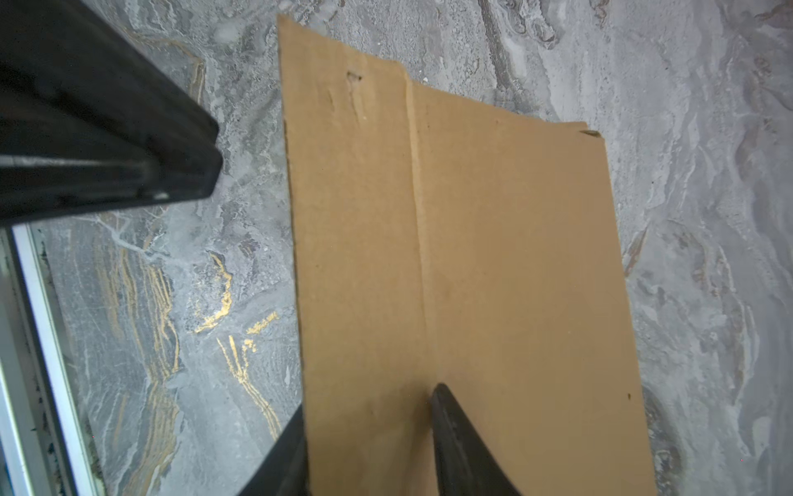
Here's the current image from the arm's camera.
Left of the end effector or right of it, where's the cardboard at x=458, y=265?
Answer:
right
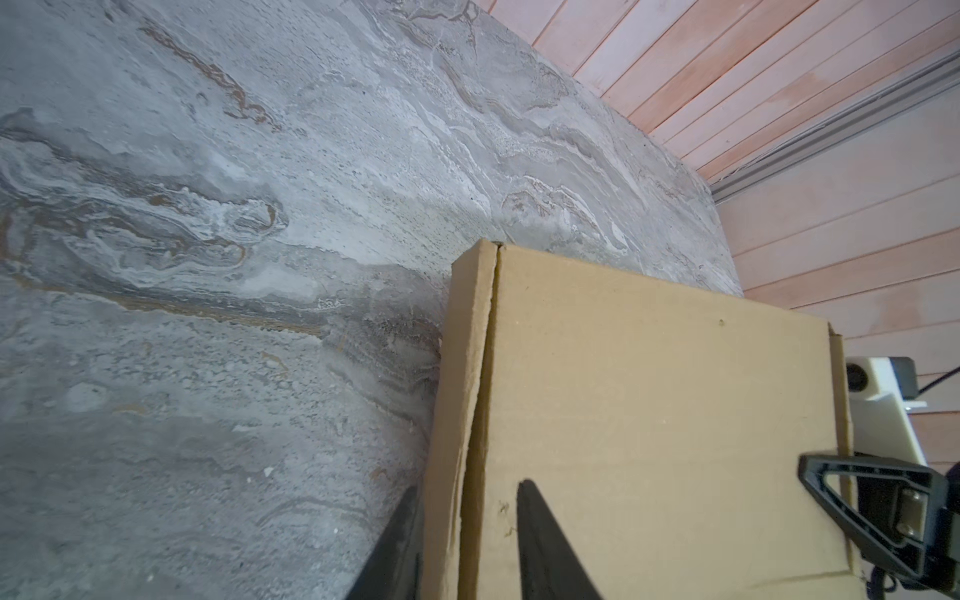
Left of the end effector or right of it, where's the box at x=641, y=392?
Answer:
right
